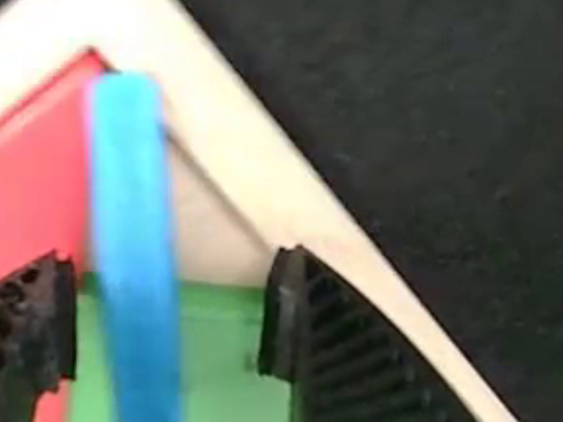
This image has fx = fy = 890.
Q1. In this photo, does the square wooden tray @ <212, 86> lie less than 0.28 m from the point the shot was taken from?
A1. Yes.

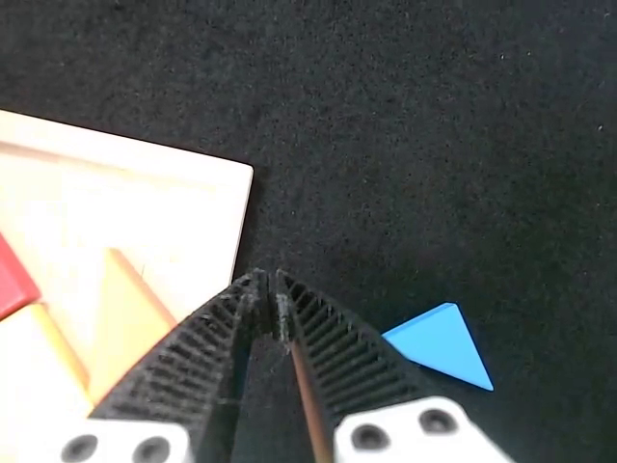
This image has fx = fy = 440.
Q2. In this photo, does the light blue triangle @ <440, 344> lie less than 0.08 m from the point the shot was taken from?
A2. No.

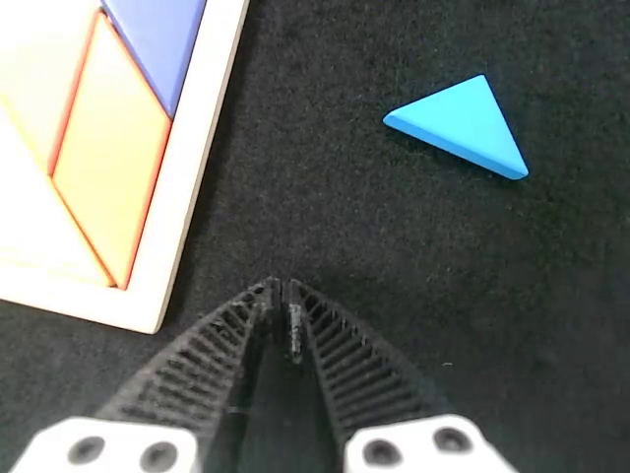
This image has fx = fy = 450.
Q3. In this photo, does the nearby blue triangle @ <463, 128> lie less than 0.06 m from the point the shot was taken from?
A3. No.

